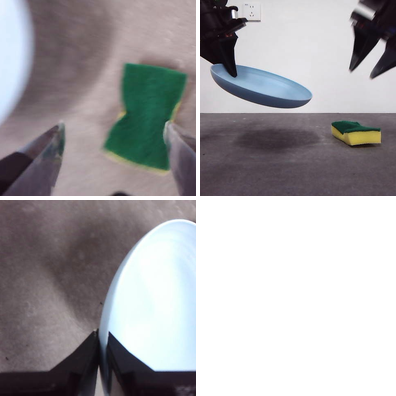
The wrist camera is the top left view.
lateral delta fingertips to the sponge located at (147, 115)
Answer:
In the left-right direction, the sponge located at (147, 115) is displaced from the claw by 3 centimeters right.
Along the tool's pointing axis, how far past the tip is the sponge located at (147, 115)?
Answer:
For the fingertips to be even with the sponge located at (147, 115), the arm must advance 11 centimeters.
